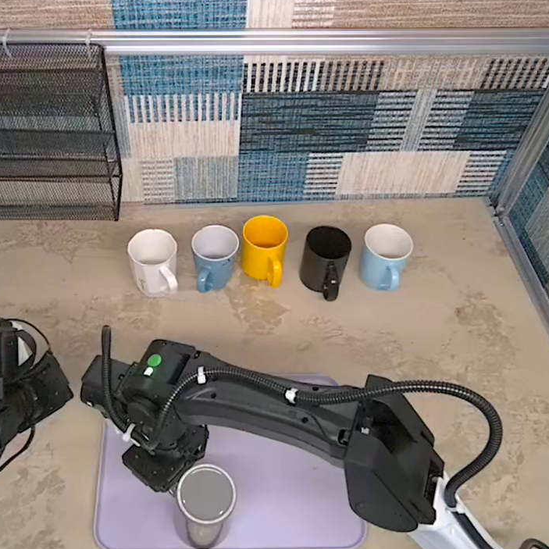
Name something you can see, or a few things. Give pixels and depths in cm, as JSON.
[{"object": "black mug", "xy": [325, 254], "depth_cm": 102.4}, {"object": "teal dotted floral mug", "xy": [215, 246], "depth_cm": 107.0}, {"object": "yellow mug", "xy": [264, 240], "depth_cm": 104.7}]
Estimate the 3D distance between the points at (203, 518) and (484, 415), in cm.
38.4
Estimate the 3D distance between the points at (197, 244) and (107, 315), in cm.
20.7
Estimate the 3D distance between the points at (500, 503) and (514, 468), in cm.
6.0
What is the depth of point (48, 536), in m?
0.83
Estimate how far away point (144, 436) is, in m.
0.72
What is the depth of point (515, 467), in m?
0.89
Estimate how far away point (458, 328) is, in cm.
104.4
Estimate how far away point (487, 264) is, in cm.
113.7
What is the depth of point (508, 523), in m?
0.84
